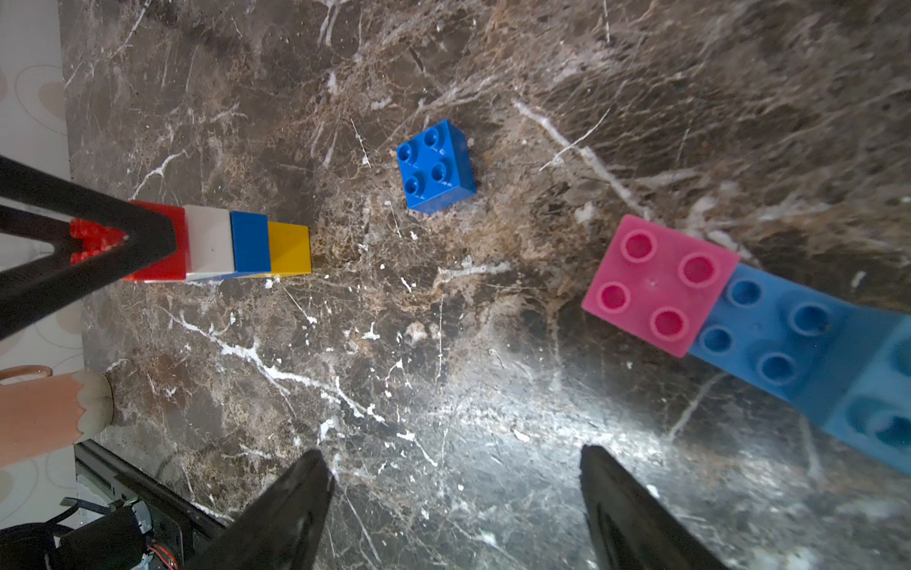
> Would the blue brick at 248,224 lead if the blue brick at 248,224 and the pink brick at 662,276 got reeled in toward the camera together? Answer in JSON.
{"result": "no"}
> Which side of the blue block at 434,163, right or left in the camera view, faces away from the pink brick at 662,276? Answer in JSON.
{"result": "left"}
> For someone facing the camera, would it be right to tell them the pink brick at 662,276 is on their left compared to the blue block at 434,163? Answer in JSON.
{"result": "yes"}
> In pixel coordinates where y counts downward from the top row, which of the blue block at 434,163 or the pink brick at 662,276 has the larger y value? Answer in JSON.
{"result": "the pink brick"}
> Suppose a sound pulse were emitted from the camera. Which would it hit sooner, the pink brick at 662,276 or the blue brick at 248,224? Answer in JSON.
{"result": "the pink brick"}
